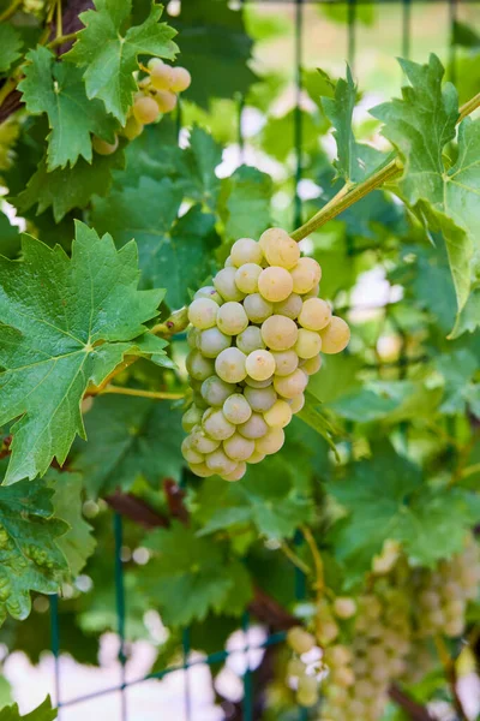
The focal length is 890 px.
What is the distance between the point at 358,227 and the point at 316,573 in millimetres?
455

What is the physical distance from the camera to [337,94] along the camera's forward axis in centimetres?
61

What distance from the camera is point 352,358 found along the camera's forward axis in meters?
1.21

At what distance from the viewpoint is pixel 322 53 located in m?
4.89

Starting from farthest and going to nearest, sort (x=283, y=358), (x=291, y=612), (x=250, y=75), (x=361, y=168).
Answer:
(x=291, y=612) > (x=250, y=75) > (x=361, y=168) > (x=283, y=358)

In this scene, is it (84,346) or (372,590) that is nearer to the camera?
(84,346)

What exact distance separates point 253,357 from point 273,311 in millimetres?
37

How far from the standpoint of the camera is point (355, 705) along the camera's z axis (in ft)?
3.73

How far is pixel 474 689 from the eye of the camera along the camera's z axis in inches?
86.1

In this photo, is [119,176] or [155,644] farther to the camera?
[155,644]

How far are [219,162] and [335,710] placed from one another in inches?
28.0

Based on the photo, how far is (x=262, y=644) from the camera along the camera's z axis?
1.14 metres

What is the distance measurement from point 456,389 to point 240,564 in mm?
344

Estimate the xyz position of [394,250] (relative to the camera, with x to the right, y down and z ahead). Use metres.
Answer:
(0.21, -0.15, 1.23)

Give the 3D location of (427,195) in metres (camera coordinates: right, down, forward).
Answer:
(0.12, -0.11, 0.57)

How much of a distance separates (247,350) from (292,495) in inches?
22.8

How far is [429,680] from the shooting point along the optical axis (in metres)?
1.45

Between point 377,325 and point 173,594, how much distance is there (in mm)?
650

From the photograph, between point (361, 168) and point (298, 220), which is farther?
point (298, 220)

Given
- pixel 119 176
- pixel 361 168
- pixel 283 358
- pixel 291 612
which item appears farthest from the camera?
pixel 291 612

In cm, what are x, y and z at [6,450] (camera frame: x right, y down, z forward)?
(-18, 7, 67)

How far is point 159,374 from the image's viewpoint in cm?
100

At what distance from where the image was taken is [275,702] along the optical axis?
170 cm
